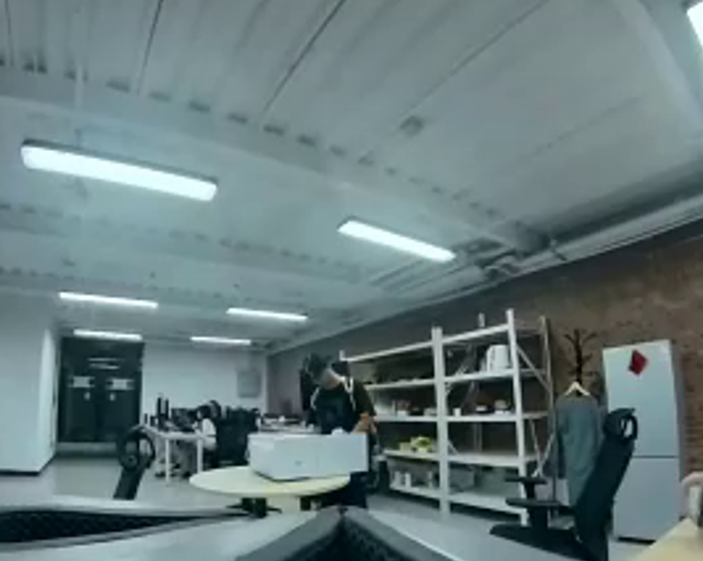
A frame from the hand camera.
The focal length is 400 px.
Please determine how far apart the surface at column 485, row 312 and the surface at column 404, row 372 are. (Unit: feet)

4.7ft

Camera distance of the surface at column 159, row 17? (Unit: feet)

5.1ft

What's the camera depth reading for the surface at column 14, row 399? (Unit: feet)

15.6ft

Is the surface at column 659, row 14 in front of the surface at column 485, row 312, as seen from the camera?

Yes

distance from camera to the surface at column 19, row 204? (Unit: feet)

9.6ft

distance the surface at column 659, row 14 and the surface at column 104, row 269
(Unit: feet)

18.3ft

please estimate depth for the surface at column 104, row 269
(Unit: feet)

14.8ft

